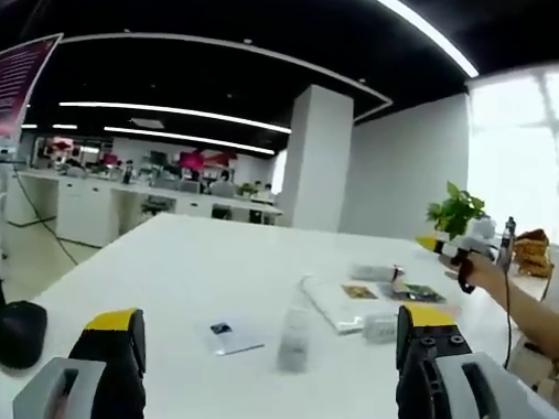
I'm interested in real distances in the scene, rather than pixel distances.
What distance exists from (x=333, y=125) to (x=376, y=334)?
3.24 meters

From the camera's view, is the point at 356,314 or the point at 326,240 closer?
the point at 356,314

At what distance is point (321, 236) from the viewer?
1163mm

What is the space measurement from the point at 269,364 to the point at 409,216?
315.9 centimetres

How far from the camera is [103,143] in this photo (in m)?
3.96

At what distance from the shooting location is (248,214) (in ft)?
14.67

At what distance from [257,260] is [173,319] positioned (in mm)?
339

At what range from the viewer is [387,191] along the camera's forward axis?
3.32 meters

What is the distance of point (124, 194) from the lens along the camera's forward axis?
2.50 m

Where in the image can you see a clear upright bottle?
(292, 337)

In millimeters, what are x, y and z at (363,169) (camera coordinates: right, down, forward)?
(1509, -711, 3967)

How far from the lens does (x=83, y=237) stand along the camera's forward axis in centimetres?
203.9

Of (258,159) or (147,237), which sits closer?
(147,237)

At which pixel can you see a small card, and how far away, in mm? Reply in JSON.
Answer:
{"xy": [230, 337], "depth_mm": 241}

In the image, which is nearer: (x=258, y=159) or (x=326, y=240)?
(x=326, y=240)

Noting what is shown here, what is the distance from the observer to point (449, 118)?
2217 mm

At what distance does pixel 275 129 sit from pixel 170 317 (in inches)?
198.72

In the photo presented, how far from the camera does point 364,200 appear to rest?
12.616 ft

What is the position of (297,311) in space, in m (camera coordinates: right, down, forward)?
(0.029, 0.158, 0.338)
